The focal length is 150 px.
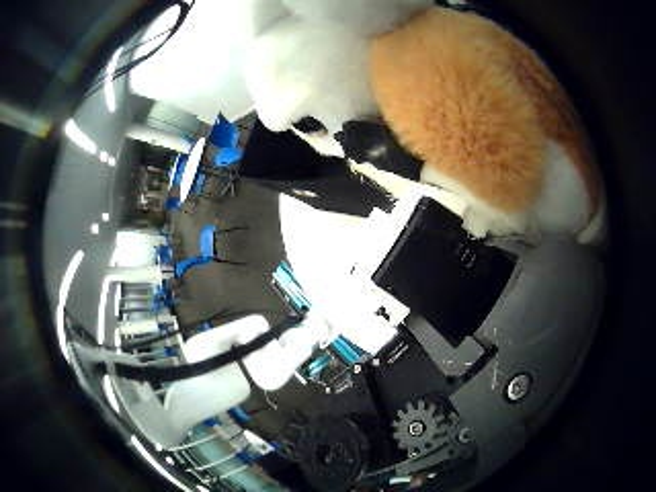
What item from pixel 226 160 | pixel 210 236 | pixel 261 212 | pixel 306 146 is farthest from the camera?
pixel 261 212

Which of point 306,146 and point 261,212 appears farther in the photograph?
point 261,212

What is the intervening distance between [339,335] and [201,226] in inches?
151.71

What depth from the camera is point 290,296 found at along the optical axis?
0.624 meters

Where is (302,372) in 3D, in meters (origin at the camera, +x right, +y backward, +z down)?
(-0.118, -0.617, 0.648)

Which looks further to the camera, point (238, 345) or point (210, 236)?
point (210, 236)

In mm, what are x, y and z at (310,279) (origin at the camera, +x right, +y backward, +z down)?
(-51, -497, 123)

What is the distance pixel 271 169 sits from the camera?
0.333m

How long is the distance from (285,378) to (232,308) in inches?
96.22

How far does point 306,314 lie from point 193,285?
409.8cm

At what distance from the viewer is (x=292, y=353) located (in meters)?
0.323

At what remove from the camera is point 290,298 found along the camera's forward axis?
2.047ft

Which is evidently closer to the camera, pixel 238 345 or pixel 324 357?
pixel 238 345

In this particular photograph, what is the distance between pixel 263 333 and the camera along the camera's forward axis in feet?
1.038

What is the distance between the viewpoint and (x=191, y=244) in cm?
318.7

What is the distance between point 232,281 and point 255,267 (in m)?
0.631

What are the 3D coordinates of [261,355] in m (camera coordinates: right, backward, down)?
(-0.145, -0.278, 0.253)

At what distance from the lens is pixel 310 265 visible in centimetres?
50.1

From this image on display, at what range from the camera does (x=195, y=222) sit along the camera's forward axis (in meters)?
3.174

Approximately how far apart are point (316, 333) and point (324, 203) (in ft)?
1.204

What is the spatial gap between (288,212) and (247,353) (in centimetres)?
46.9

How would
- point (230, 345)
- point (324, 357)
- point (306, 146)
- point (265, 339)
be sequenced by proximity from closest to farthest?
point (230, 345), point (265, 339), point (306, 146), point (324, 357)

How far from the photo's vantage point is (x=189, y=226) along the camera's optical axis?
134.36 inches
